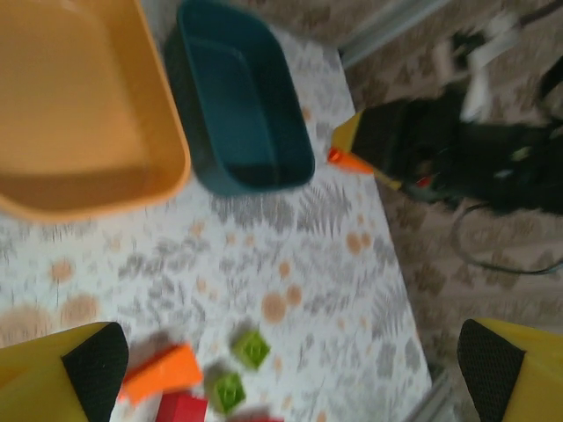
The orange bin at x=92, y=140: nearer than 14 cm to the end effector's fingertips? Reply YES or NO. NO
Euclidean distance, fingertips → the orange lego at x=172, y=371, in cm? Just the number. 25.3
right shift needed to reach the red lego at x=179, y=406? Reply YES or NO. NO
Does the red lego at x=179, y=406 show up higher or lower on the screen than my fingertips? lower
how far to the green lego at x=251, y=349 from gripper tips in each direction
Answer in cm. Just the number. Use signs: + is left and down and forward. 3.9, 22.7, 20.1
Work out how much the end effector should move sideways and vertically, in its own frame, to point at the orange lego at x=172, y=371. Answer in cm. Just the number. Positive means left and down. 10.1, 18.6
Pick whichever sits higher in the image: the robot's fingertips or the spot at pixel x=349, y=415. the robot's fingertips
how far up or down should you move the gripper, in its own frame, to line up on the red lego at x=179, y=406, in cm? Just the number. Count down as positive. 21.2
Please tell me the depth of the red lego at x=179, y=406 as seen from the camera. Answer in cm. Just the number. 29.7
